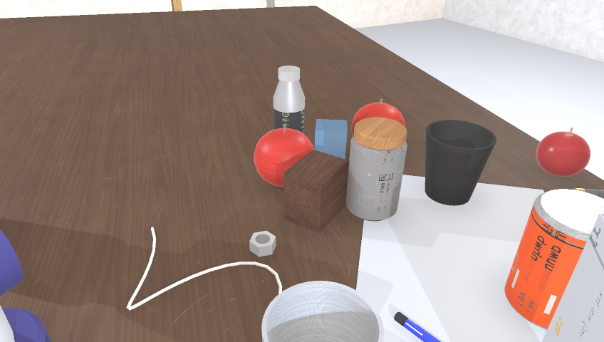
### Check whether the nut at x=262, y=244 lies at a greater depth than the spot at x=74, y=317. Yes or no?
Yes.

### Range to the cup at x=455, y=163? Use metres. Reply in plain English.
The cup at x=455, y=163 appears at a camera distance of 0.521 m.

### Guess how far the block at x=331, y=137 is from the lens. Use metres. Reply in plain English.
The scene depth at the block at x=331, y=137 is 0.638 m.

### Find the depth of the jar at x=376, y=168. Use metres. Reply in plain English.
The jar at x=376, y=168 is at a depth of 0.486 m.

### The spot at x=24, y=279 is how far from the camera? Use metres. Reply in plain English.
The spot at x=24, y=279 appears at a camera distance of 0.443 m.

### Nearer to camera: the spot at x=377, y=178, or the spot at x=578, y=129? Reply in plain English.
Measured from the camera, the closer of the spot at x=377, y=178 and the spot at x=578, y=129 is the spot at x=377, y=178.

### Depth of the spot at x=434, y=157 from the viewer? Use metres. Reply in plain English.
The camera's distance to the spot at x=434, y=157 comes out to 0.536 m.

